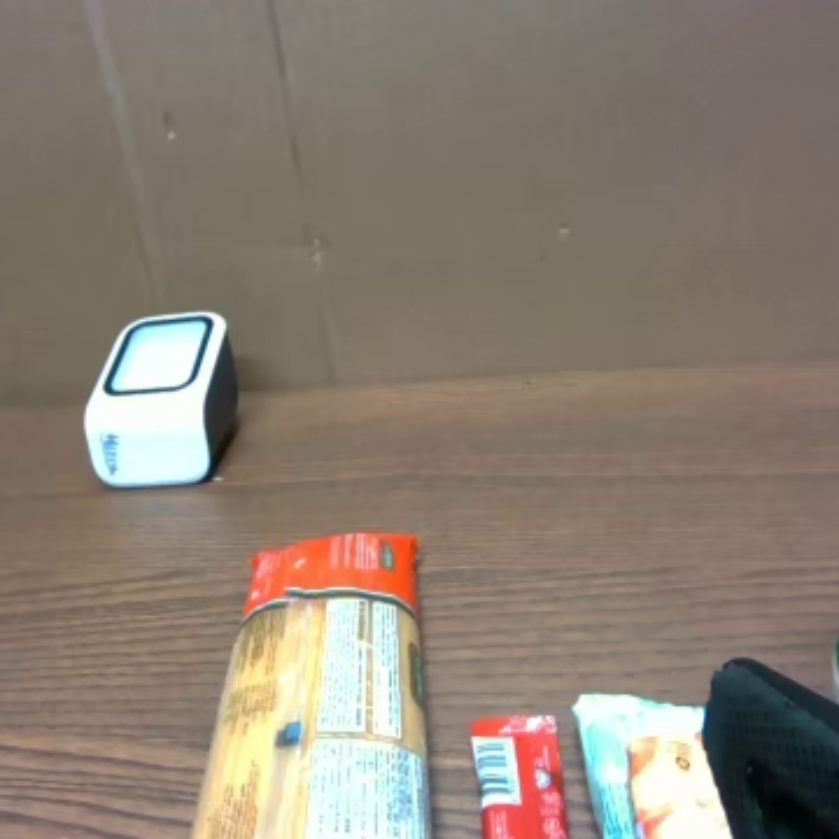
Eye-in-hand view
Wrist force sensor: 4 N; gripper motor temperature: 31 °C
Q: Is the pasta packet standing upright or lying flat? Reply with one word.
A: Flat
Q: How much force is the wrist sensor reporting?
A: 4 N
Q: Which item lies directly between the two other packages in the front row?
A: The small red packet
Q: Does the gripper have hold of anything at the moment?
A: No, nothing that can be seen
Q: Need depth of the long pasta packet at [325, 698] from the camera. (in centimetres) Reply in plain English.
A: The depth is 29.3 cm.
